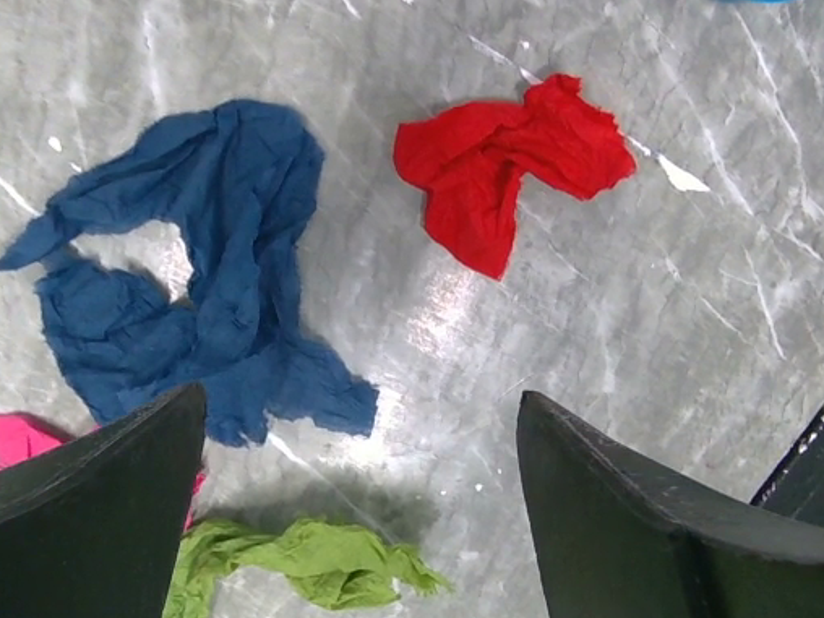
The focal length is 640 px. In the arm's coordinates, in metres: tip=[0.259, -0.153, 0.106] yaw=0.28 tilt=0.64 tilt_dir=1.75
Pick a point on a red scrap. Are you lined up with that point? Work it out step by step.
Red scrap: at (469, 154)
Where the gripper would land if lowered vertically: (353, 311)
Gap right in the image ≈ 0.041 m
Gap up in the image ≈ 0.058 m
Image right, in the arm's axes = (cos(yaw), sin(yaw)) = (cos(0.28), sin(0.28)) = (0.961, 0.276)
Image up, in the arm's axes = (-sin(yaw), cos(yaw)) = (-0.276, 0.961)
Move = gap right × image right + gap up × image up = 0.041 × (0.961, 0.276) + 0.058 × (-0.276, 0.961) = (0.023, 0.067) m
Target = tip + move = (0.259, -0.153) + (0.023, 0.067) = (0.282, -0.086) m
Length of the move = √(0.023² + 0.067²) = 0.071 m
Lined up (within 0.02 m)? 0.071 ≥ 0.02, so no
